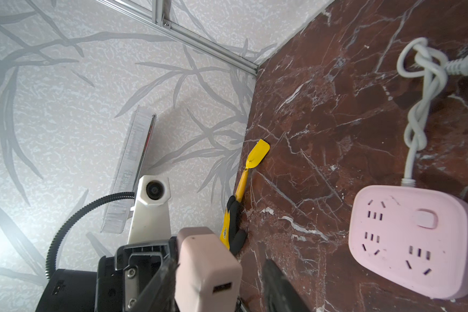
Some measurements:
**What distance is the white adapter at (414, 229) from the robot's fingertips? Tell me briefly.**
It measures 23 centimetres.

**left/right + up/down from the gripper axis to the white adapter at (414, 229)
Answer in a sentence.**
It's 21 centimetres to the right and 6 centimetres down in the gripper's frame.

